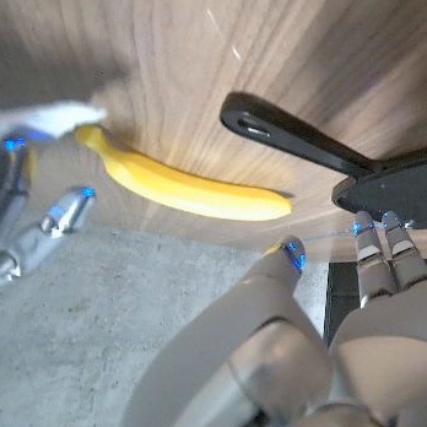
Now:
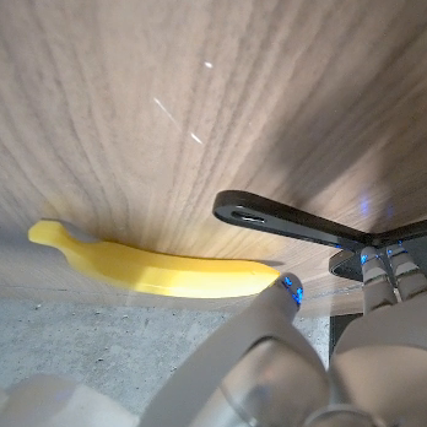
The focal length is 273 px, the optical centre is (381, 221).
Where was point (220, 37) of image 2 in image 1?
out of view
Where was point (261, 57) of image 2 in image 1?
out of view
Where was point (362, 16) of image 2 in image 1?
out of view
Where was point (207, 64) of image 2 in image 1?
out of view
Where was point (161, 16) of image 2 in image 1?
out of view
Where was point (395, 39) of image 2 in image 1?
out of view
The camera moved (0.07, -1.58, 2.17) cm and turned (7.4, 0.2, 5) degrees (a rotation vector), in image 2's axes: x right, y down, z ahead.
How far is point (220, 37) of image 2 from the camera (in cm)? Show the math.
In image 1: out of view, so can't triangulate
Estimated depth: about 6.5 cm
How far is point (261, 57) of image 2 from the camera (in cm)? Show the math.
In image 1: out of view, so can't triangulate
Estimated depth: about 6.9 cm
